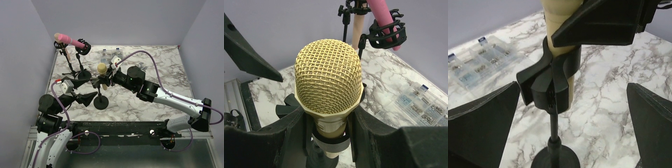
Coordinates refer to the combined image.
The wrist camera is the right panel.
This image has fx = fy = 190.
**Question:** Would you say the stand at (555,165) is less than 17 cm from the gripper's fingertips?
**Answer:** No

